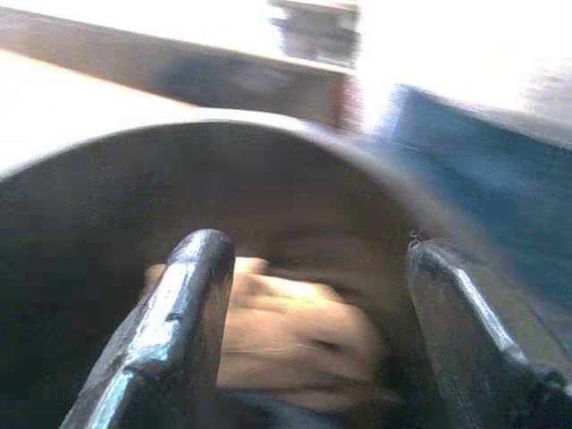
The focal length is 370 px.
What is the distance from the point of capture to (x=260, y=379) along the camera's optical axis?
0.262m

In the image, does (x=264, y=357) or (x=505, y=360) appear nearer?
(x=505, y=360)

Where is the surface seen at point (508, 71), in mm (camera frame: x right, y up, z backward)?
(100, 64, -165)

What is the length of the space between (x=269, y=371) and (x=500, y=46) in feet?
0.787

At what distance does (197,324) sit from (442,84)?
0.190 metres

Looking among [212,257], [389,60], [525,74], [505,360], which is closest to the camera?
[505,360]

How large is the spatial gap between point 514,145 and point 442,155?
1.96 inches

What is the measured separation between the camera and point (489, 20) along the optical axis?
155 millimetres

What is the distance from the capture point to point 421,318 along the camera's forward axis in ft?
0.302

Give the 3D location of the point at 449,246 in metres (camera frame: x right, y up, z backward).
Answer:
(0.038, -0.008, -0.086)

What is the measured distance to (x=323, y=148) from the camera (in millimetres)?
180

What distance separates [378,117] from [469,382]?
0.251 metres

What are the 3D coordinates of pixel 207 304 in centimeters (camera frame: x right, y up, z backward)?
(-1.6, -1.8, -7.0)

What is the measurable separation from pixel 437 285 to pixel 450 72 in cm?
14.7

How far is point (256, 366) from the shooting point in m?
0.265

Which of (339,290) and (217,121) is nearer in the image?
(217,121)

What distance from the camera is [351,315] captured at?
264 millimetres

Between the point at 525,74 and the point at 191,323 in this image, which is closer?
the point at 191,323

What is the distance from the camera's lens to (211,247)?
8.5cm

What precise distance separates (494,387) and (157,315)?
2.32 inches

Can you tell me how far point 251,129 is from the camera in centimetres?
19.9

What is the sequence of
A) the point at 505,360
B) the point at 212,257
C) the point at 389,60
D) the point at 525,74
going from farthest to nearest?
the point at 389,60 → the point at 525,74 → the point at 212,257 → the point at 505,360

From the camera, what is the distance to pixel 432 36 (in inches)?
7.20
